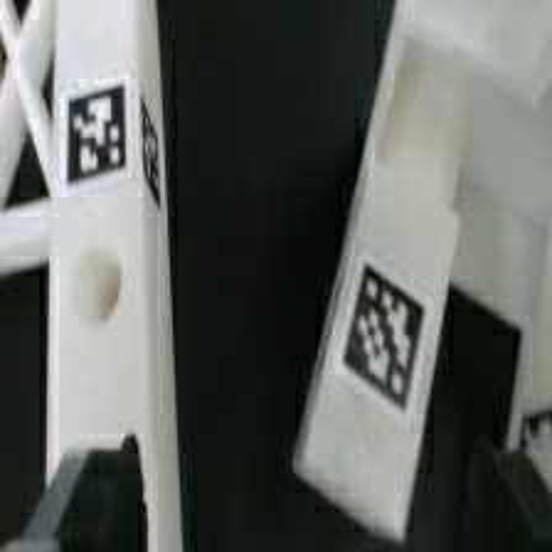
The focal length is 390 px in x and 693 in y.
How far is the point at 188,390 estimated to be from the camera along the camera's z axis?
0.478ft

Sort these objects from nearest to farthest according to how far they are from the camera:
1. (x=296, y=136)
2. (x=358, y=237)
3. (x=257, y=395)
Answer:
(x=358, y=237), (x=257, y=395), (x=296, y=136)

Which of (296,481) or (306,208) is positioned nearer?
(296,481)

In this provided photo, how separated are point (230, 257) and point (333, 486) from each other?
69 mm

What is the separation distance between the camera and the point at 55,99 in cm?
13.8

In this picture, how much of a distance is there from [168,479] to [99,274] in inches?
1.74

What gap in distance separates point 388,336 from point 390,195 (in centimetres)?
2.6

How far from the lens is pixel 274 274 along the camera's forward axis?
15.4cm

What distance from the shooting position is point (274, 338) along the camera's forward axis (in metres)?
0.15

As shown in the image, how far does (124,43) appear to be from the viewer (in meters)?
0.14

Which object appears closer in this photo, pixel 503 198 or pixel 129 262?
pixel 129 262

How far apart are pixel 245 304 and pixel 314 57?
70 millimetres

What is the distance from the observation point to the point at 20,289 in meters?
0.15

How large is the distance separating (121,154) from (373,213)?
85mm

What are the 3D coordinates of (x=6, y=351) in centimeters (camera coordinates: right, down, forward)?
(-10.5, 1.7, 15.0)

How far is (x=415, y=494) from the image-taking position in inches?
5.40

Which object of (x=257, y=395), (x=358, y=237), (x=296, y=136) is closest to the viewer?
(x=358, y=237)

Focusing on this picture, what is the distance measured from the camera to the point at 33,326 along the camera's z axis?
151mm

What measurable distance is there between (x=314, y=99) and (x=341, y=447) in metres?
0.09

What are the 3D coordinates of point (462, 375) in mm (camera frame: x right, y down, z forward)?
(67, 22, 144)

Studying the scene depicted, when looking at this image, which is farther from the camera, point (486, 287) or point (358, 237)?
point (486, 287)

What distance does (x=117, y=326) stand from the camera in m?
0.12

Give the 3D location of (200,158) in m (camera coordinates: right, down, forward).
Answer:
(-0.033, -0.027, 0.164)
